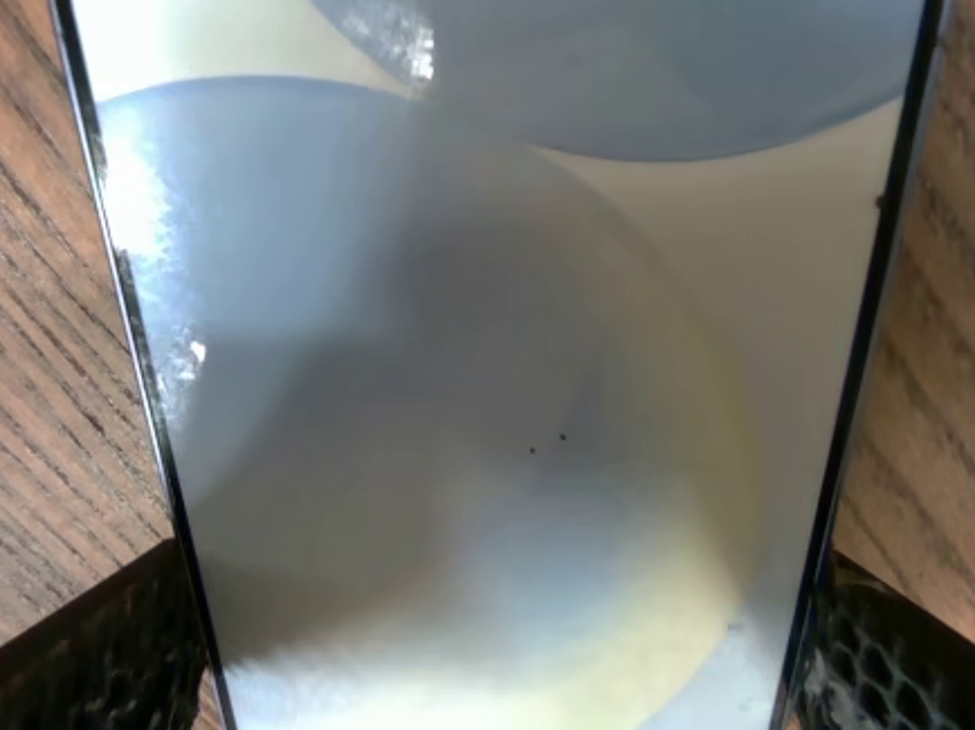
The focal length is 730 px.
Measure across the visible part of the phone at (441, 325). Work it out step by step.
Real span ≈ 7.4 cm
Edge pixels: (129, 325), (872, 325)
Span in pixels = 872 − 129 = 743 px
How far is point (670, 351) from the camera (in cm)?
7.3
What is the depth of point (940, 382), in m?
0.085
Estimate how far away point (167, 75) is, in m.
0.064
